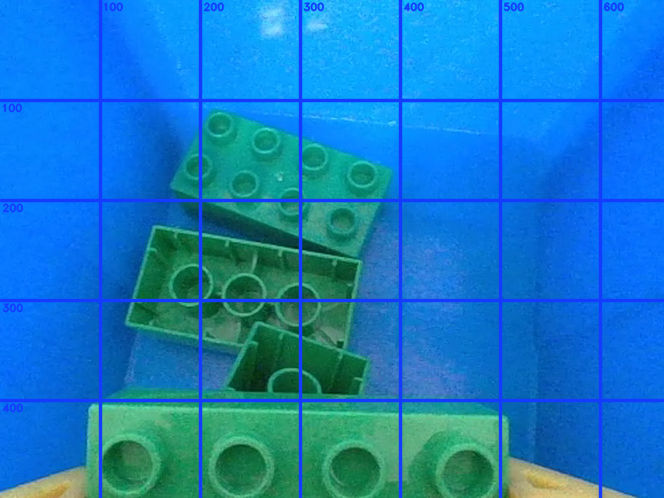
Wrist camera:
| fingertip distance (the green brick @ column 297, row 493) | 18 mm |
